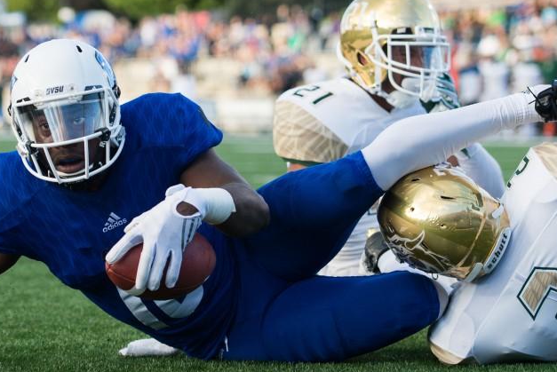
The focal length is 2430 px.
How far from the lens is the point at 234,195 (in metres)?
6.86

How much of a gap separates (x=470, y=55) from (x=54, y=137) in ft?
122

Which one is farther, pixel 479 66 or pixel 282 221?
pixel 479 66

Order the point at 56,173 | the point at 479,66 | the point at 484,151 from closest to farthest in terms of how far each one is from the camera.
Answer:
1. the point at 56,173
2. the point at 484,151
3. the point at 479,66

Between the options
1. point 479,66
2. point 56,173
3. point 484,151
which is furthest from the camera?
point 479,66

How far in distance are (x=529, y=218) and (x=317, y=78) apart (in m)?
39.1

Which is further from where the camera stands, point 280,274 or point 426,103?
point 426,103

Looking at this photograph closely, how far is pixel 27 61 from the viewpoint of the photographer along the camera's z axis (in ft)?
23.1

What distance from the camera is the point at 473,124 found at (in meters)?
7.41

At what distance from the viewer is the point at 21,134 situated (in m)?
6.90

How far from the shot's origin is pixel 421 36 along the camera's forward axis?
9.38 m

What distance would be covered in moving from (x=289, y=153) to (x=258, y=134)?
123 feet

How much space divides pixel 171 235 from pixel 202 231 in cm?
112

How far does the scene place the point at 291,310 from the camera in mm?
7581

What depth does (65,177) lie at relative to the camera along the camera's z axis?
22.5 feet

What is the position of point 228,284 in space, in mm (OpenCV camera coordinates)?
(-156, 309, 7612)

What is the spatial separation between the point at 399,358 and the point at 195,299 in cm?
86

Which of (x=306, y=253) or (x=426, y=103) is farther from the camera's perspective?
(x=426, y=103)

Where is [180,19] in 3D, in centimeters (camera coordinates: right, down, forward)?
(-272, -462, 6752)

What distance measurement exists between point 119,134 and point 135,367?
99 cm

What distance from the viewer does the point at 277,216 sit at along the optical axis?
7306 millimetres

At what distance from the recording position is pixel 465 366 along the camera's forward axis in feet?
24.5

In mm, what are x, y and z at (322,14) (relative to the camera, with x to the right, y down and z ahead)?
(1170, -4521, 64172)
